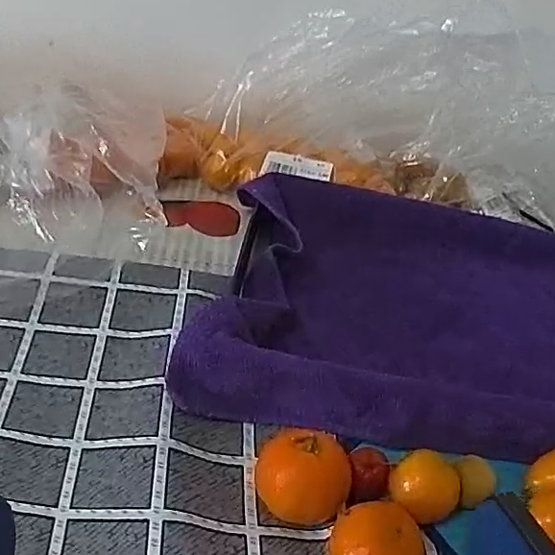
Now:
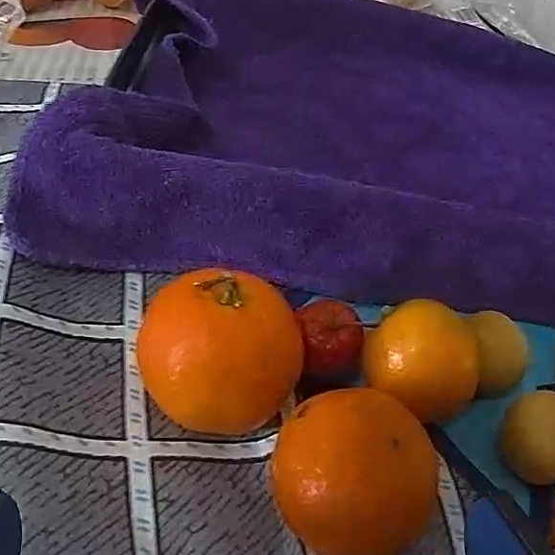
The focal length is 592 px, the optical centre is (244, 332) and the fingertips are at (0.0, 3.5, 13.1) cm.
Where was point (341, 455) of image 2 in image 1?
[367, 536]
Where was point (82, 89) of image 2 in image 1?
[214, 295]
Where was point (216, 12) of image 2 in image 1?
[302, 220]
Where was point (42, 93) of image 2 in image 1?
[176, 279]
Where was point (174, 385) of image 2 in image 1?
[277, 495]
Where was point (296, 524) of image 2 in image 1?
out of view
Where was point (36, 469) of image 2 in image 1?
[194, 537]
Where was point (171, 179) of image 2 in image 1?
[277, 370]
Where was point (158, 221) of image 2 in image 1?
[266, 393]
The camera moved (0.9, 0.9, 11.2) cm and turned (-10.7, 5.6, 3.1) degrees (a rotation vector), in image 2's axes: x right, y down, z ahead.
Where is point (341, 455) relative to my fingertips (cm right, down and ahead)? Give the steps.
Match in image 1: (367, 536)
Lens distortion: too large to triangulate
Depth ~ 12.1 cm
Right of the camera = (x - centre x) * depth / focal length = (341 - 244) * 12.1 / 592 = 2.0 cm
Down from the camera = (y - centre y) * depth / focal length = (455 - 332) * 12.1 / 592 = 2.5 cm
From the fingertips = (right, down, depth) - fingertips = (2.0, 2.5, 12.1) - (0.0, 3.5, 13.1) = (2.0, -1.0, -1.0) cm
Between the fingers? maybe
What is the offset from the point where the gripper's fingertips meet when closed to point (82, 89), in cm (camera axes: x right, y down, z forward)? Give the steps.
Match in image 1: (214, 295)
Lens distortion: too large to triangulate
Depth ~ 17.7 cm
Right of the camera ~ -5.3 cm
Down from the camera ~ -8.0 cm
From the fingertips = (right, down, depth) - fingertips = (-5.3, -8.0, 17.7) - (0.0, 3.5, 13.1) = (-5.3, -11.5, 4.6) cm
Between the fingers? no
